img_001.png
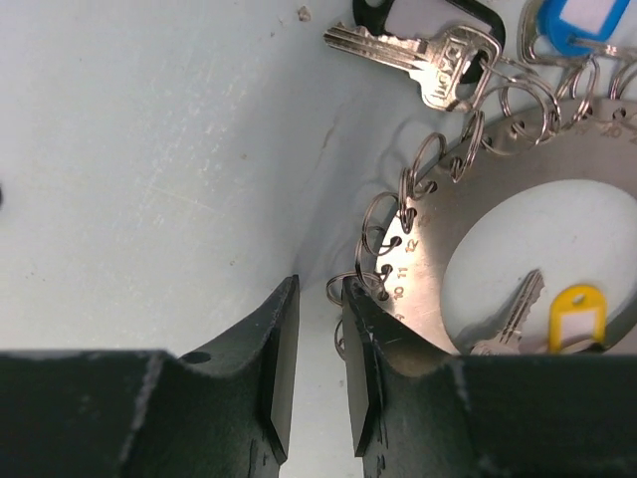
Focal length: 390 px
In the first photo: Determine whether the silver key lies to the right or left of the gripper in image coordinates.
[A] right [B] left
A
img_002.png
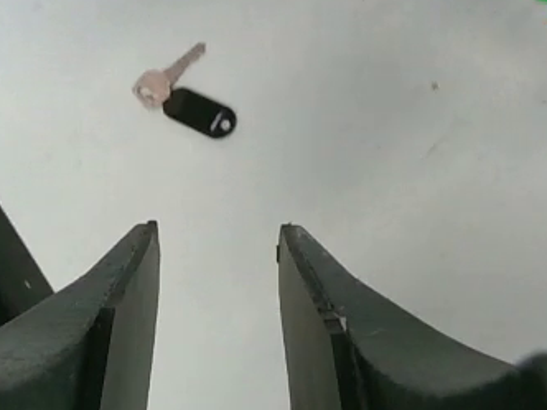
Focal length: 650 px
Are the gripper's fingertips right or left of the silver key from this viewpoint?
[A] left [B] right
B
